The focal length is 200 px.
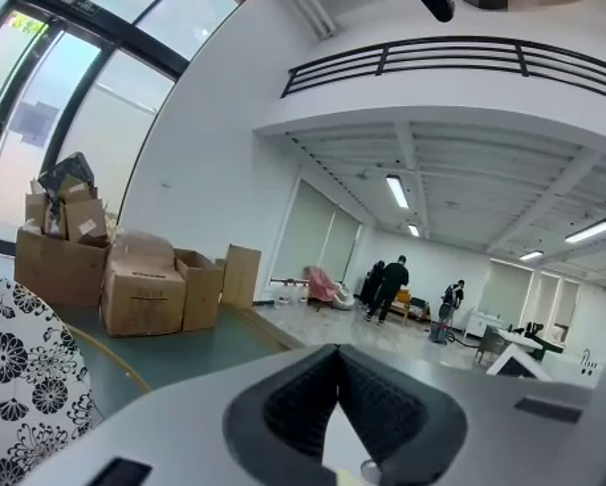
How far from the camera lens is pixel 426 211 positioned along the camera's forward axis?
389.7cm

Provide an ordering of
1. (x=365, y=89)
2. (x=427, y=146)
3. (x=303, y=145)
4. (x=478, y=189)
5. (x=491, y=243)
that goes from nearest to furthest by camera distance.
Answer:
(x=365, y=89), (x=427, y=146), (x=478, y=189), (x=303, y=145), (x=491, y=243)

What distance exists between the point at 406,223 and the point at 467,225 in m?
1.869

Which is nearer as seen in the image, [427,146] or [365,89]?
[365,89]

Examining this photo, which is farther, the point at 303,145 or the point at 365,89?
the point at 303,145

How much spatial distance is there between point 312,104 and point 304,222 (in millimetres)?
2416

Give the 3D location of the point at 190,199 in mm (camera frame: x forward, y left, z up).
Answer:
(2302, 1378, 524)

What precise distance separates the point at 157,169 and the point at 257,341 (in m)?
2.130

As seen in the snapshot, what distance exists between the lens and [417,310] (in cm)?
531.7

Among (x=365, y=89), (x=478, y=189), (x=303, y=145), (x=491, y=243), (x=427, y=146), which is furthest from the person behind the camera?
(x=491, y=243)

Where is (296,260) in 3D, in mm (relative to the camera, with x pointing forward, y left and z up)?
(4234, 144, -379)

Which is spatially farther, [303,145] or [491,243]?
[491,243]

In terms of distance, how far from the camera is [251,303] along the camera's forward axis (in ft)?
10.160

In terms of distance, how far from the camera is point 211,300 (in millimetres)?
1702

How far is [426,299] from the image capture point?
546.2 centimetres

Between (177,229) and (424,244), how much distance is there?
649.8 cm

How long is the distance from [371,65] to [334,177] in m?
2.444

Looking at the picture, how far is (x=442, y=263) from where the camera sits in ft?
17.663

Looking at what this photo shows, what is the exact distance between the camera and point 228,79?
2.194m

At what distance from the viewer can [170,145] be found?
1.985 metres

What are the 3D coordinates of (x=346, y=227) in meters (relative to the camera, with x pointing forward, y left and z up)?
(5.536, -1.229, 0.438)

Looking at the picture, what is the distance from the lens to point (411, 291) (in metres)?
5.749

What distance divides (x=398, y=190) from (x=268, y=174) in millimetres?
2065
